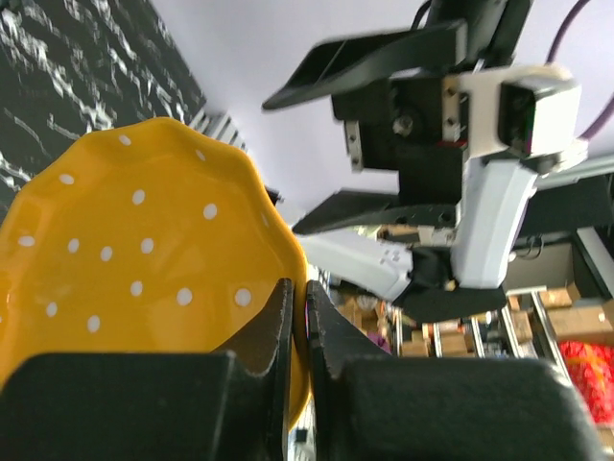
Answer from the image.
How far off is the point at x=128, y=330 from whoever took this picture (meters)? 0.187 meters
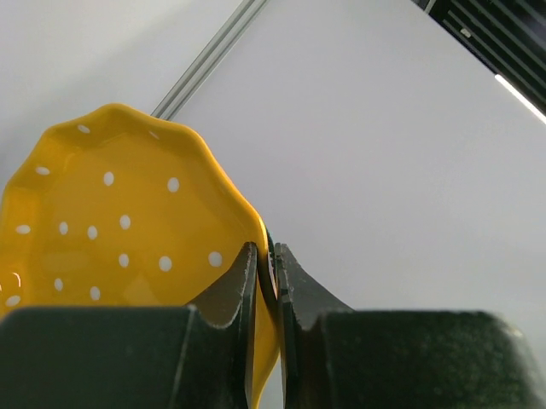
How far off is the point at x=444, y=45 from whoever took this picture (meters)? 0.641 meters
